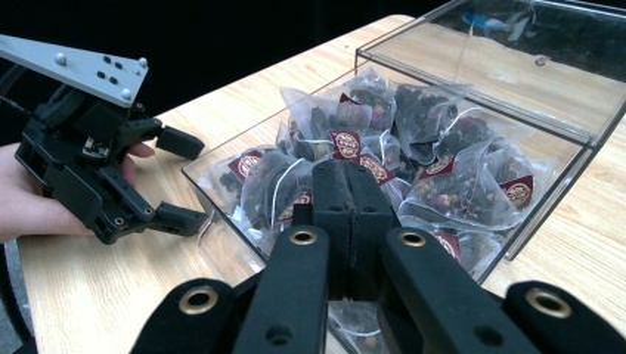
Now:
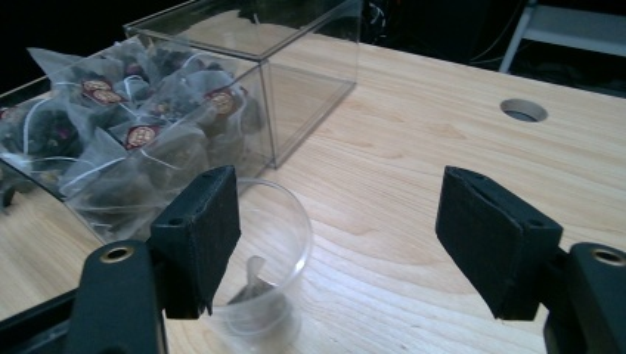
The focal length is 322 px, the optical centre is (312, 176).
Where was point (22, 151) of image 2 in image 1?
[268, 228]
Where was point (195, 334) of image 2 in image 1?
out of view
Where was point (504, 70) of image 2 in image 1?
out of view
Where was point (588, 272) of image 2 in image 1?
on the gripper
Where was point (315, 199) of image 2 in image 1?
hidden
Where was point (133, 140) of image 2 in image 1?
hidden
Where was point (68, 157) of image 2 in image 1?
hidden
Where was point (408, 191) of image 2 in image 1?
out of view
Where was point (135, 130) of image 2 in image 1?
hidden
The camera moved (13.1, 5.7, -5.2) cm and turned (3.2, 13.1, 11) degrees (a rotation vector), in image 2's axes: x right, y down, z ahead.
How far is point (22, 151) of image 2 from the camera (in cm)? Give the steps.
Match in image 1: (268, 228)
Lens distortion: small
Corrected for the turn = (268, 228) rotated by (-3.2, -13.1, -11) degrees = (202, 265)
Disparity in x = 202 - 22 = 180 px
Pixels from centre = 202 - 312 = -110 px
Depth = (focal length · move right - pixels from centre · move ahead) / disparity = (322 · 13.1 - (-110) · (-5.2)) / 180 = (4218.2 - 572) / 180 = 3646.2 / 180 = 20.3 cm
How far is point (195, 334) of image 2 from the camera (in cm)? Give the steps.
Match in image 1: out of view, so can't triangulate
Depth ≈ 19.9 cm
